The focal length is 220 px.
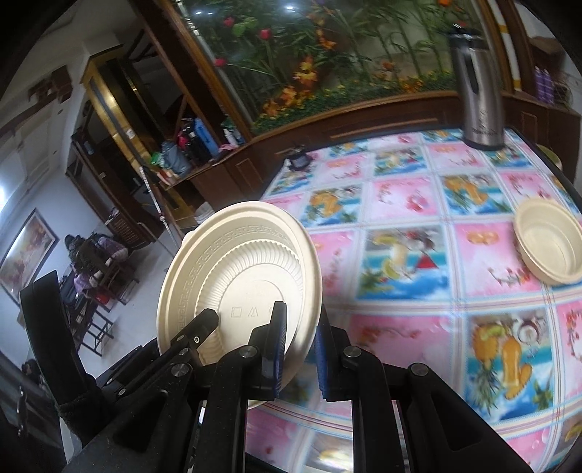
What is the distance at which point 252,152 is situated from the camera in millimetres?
1463

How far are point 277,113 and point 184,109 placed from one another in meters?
0.980

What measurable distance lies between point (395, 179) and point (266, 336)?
1.405 ft

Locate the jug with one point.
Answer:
(476, 91)

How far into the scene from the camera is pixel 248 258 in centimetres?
19.4

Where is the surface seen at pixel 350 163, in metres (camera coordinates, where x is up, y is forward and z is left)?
(0.222, 0.533, -0.136)

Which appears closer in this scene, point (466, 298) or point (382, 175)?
point (466, 298)

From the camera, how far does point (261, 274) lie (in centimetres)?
18.5

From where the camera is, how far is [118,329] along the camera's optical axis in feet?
6.515

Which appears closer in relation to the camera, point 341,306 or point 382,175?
point 341,306

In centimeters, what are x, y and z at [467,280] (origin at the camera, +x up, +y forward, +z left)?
(-3.7, 21.8, -21.3)

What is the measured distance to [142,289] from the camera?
2.315 meters

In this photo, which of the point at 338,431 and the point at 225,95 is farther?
the point at 225,95

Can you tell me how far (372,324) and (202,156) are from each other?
5.757ft

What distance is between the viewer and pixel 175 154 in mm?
1511

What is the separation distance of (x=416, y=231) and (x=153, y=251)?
3.572 metres

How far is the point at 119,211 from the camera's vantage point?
2.843 metres

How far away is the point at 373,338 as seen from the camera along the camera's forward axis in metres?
0.233
